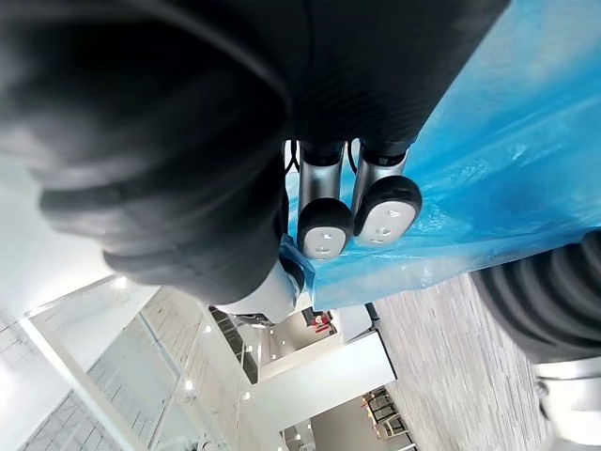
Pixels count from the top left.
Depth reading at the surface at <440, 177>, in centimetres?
20 cm
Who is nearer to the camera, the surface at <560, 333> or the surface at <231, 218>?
The surface at <231, 218>
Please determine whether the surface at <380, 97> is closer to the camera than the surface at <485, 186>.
Yes
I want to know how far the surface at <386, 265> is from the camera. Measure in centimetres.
19 cm
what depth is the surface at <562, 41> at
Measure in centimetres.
15 cm
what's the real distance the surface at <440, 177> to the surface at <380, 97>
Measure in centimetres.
16 cm
